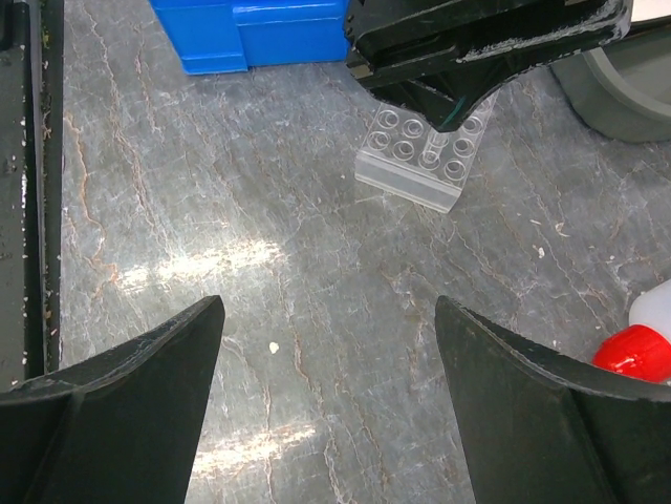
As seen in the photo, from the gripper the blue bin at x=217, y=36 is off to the left.
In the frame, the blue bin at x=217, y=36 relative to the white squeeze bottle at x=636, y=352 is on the left.
